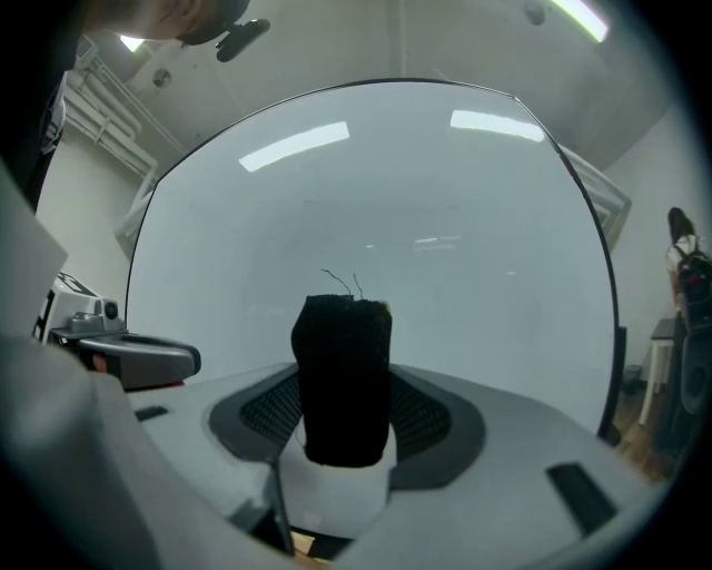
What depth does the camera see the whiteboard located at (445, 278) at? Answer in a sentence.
Looking through the camera, the whiteboard located at (445, 278) is about 17.8 cm away.
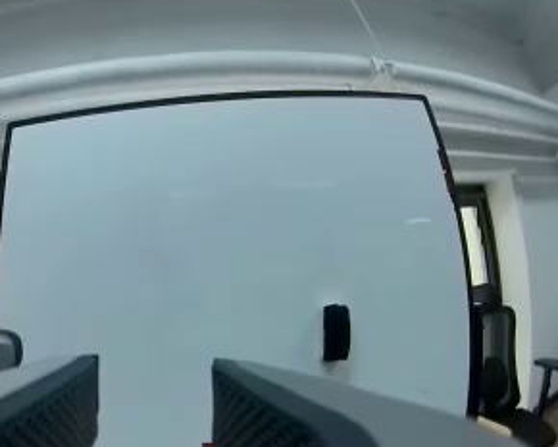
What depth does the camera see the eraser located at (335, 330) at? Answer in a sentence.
Looking through the camera, the eraser located at (335, 330) is about 64.6 cm away.
